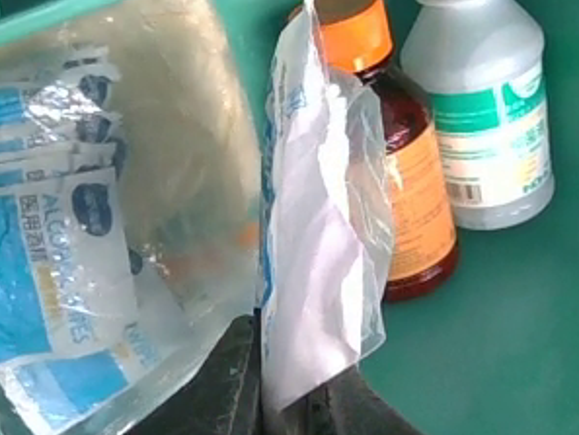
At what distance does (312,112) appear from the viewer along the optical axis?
4.88 inches

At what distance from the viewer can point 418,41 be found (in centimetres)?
24.5

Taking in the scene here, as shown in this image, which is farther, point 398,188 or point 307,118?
point 398,188

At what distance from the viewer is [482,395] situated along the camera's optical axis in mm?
224

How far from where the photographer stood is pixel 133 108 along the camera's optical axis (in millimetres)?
186

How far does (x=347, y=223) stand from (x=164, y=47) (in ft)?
0.292

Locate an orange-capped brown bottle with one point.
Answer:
[398, 186]

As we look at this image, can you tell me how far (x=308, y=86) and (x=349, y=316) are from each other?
1.52 inches

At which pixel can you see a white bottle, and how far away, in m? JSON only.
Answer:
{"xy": [482, 88], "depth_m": 0.238}

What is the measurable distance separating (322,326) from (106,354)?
9.7 cm

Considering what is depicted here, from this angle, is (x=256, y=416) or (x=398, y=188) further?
(x=398, y=188)

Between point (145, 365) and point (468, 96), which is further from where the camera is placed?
point (468, 96)

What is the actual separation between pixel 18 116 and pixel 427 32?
13.4cm

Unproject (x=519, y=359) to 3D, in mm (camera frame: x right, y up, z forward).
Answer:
(70, -43, 231)

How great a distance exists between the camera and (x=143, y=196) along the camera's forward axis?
0.194m

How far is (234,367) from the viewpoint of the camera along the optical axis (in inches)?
4.45

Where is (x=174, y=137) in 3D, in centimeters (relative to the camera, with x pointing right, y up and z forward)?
(-2.9, 2.0, 19.5)

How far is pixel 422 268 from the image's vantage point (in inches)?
9.97

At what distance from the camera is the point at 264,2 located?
0.237 metres
